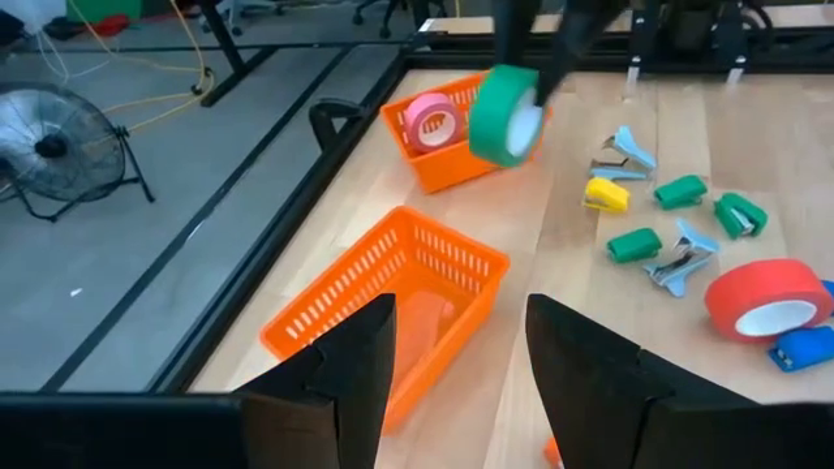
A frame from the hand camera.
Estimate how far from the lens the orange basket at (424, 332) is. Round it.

Around 13in.

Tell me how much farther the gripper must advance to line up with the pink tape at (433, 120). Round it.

Estimated 15in.

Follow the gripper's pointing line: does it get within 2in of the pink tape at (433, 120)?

Yes

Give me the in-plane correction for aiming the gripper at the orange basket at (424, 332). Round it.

0in to the left and 5in down in the gripper frame.

